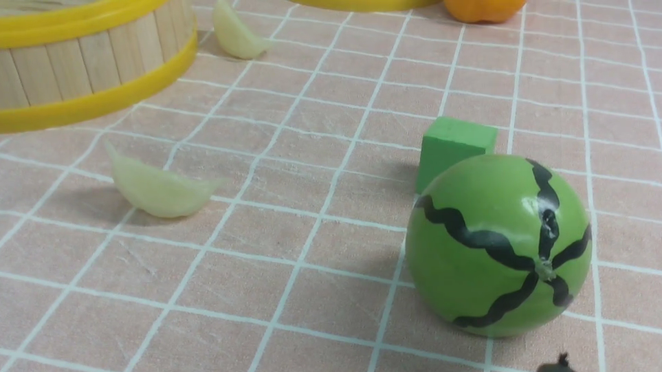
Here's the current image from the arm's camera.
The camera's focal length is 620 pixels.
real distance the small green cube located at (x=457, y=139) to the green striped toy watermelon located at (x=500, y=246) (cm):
8.6
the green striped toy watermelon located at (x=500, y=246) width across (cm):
6.4
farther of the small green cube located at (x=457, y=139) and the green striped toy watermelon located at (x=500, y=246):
small green cube
